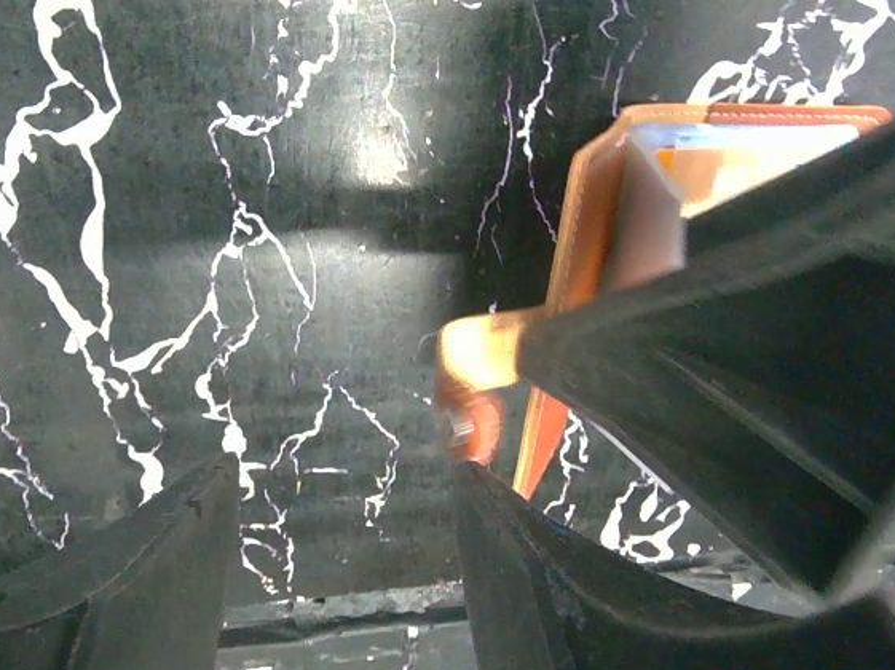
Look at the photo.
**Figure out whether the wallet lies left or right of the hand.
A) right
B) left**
A

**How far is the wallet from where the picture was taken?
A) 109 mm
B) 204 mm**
B

